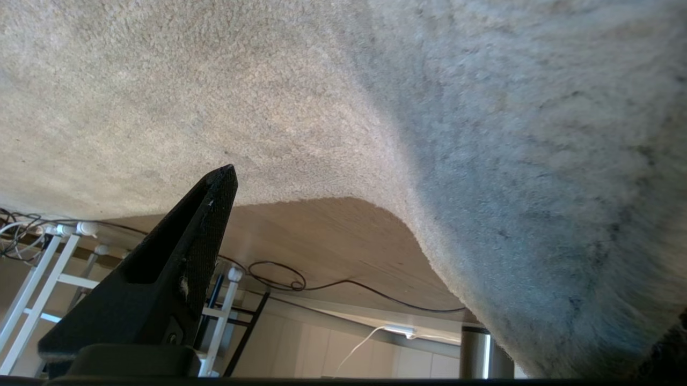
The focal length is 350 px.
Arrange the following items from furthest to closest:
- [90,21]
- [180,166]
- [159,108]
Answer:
[180,166] → [159,108] → [90,21]

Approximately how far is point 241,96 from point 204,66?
31 millimetres

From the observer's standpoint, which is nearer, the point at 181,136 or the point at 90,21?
the point at 90,21

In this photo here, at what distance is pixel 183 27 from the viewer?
0.190 meters

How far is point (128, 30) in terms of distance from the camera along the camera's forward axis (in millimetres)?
199

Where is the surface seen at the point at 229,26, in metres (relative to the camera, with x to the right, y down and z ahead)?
(-0.062, -0.091, 0.184)

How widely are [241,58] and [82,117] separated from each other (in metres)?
0.225

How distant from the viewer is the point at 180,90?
0.249 meters

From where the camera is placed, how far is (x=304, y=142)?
28.5 cm

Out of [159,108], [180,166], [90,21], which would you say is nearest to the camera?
[90,21]

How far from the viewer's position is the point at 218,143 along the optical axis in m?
0.320

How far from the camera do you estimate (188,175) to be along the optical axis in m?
0.420

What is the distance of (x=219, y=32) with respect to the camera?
18.9 centimetres

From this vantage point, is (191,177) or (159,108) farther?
(191,177)

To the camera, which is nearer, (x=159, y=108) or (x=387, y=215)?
(x=159, y=108)

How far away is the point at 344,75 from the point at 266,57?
1.83 inches

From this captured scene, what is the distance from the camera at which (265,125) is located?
27.2cm

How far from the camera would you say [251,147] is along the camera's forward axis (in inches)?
12.31

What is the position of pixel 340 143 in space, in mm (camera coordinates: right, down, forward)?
(-5, -43, 274)

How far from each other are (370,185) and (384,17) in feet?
0.615

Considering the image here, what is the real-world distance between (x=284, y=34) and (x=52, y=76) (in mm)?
212

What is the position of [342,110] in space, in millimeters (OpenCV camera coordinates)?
(-3, -58, 232)
